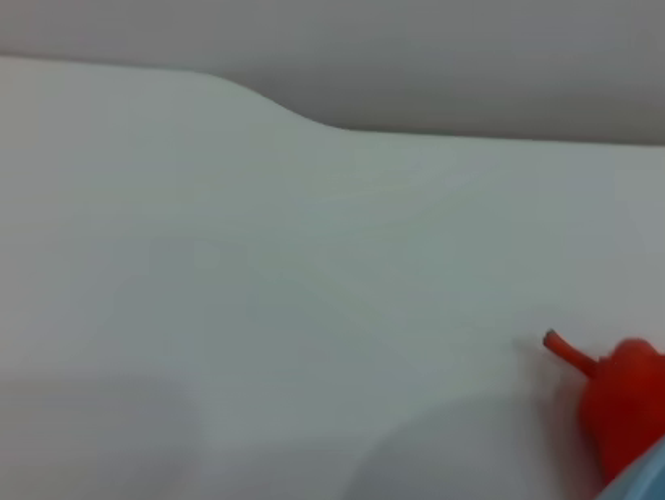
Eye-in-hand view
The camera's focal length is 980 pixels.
The range from the camera to the surface at [240, 93] is 360mm.
The camera sees the surface at [581, 254] at a depth of 374mm.
Weighing the surface at [363, 497] against the surface at [243, 38] for camera distance, the nearer is the surface at [363, 497].
